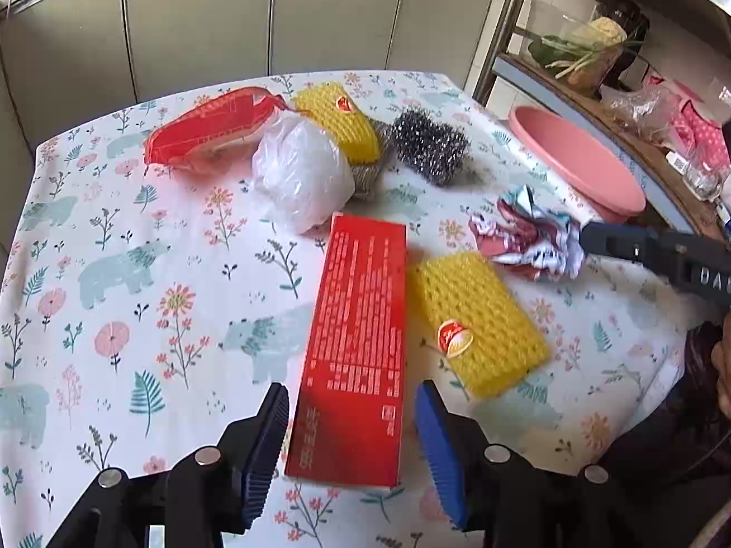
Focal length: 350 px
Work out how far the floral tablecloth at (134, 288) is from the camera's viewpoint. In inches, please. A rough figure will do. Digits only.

7

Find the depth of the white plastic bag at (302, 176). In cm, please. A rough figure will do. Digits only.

18

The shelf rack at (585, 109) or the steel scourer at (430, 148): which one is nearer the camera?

steel scourer

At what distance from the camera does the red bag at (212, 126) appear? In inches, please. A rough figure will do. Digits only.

7

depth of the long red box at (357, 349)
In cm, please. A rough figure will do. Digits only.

14

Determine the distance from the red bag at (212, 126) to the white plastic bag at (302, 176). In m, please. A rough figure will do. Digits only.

0.08

